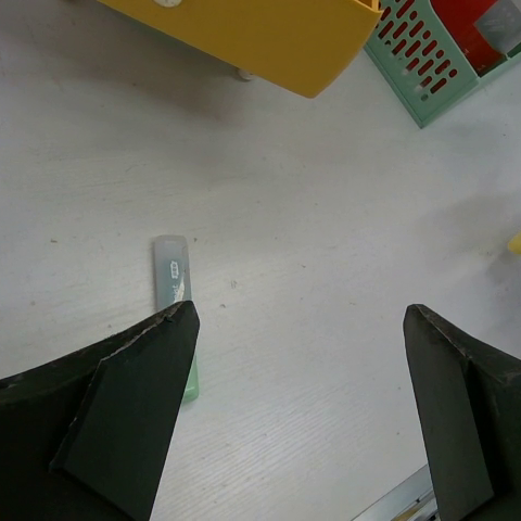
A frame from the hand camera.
Question: Distance of the green highlighter from the lens, in centimetres? Format: JSON
Answer: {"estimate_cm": 30.5}

Question: gripper axis vs the yellow drawer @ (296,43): inside 3 cm? Format: JSON
Answer: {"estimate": true}

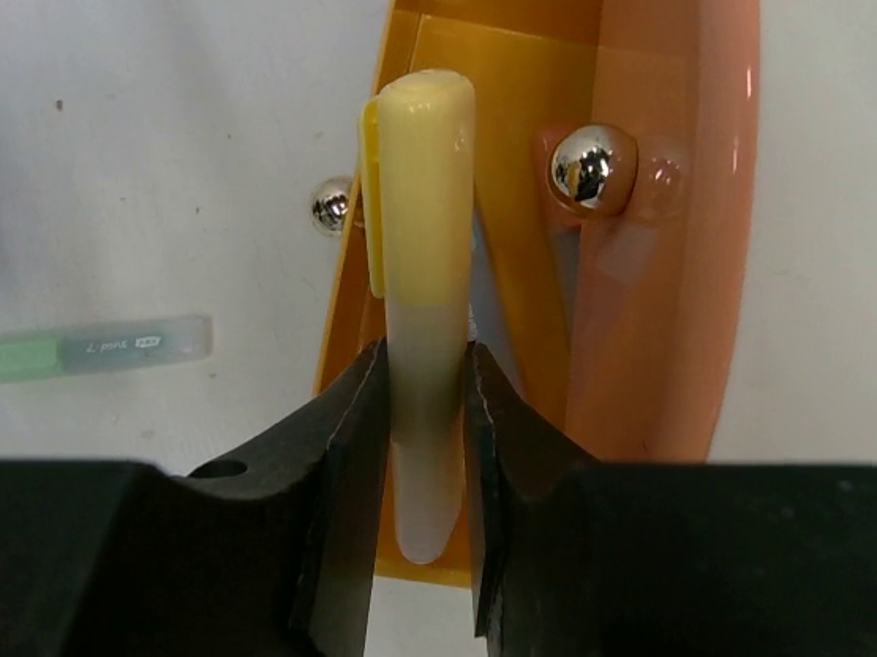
Question: Distance of the yellow marker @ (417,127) from the lens, in centimetres? Format: JSON
Answer: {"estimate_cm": 10.3}

Question: gripper axis vs the yellow marker: inside 5 cm? Format: JSON
Answer: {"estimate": false}

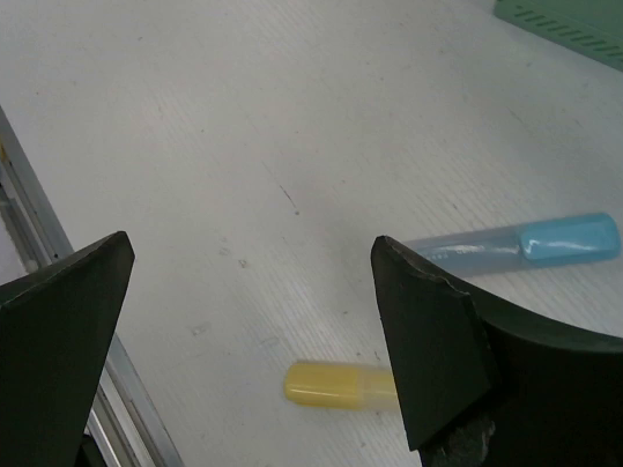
Question: Distance of the yellow highlighter @ (317,385) from the lens, in centimetres? Format: JSON
Answer: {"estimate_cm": 24.9}

